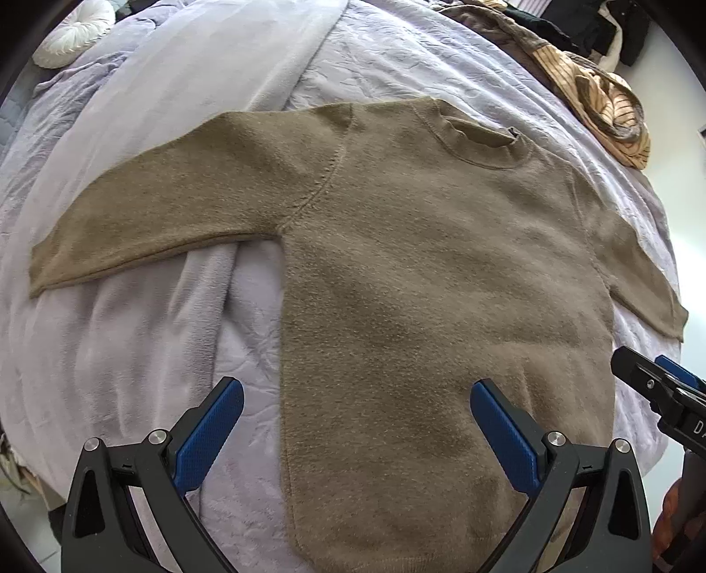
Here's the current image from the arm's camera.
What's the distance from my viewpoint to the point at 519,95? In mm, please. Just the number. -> 300
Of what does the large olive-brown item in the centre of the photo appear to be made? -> Knitted fabric
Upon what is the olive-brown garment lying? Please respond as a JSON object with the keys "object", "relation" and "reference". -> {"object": "olive-brown garment", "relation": "on", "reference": "pale lilac bedding"}
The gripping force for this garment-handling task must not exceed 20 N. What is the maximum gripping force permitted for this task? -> The maximum permitted gripping force is 20 N.
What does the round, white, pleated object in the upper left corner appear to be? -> It appears to be a round, pleated cushion.
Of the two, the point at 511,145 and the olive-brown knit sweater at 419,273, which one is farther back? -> point at 511,145
